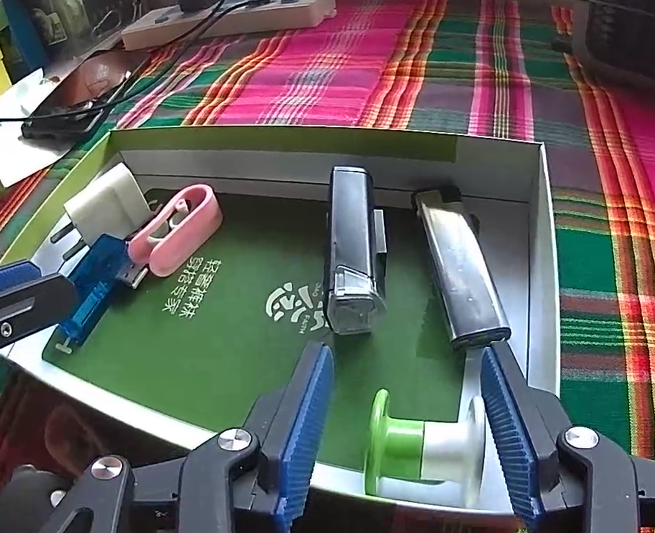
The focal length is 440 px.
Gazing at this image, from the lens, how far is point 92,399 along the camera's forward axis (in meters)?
0.162

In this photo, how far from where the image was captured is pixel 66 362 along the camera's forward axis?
17.6 cm

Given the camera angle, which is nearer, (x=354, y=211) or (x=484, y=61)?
(x=354, y=211)

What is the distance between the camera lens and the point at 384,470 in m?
0.114

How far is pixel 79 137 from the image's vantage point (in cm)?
30.9

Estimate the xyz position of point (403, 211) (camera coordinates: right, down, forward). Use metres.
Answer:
(0.035, -0.025, 0.200)

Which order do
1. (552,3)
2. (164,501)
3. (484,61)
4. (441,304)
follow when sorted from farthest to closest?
1. (552,3)
2. (484,61)
3. (441,304)
4. (164,501)

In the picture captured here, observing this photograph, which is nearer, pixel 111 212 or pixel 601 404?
pixel 601 404

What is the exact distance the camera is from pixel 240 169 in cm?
22.7

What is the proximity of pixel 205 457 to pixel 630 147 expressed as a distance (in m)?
0.263

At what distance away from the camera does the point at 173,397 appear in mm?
159

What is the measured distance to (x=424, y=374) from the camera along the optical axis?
149 mm

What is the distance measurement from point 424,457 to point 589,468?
5.3 centimetres

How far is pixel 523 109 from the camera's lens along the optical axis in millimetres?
246

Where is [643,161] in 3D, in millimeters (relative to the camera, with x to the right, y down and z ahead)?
(179, -59, 200)

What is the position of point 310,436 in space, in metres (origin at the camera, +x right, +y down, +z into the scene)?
(-0.005, 0.038, 0.095)

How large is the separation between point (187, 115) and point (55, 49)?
0.441 meters

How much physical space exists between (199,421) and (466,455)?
9.5cm

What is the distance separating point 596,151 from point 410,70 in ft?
0.477

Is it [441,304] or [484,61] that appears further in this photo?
[484,61]

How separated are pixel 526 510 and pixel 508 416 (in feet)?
0.076

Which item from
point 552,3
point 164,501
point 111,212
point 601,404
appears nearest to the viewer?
point 164,501

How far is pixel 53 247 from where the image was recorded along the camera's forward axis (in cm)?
21.0
